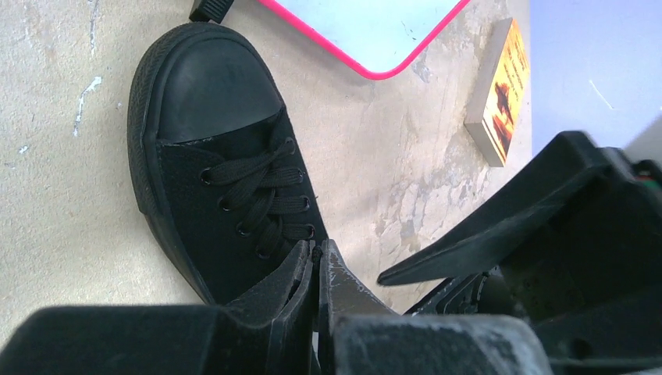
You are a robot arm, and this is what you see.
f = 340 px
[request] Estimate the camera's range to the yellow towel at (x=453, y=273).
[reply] I don't see a yellow towel.
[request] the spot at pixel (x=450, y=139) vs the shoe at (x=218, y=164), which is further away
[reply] I'd go with the spot at pixel (x=450, y=139).
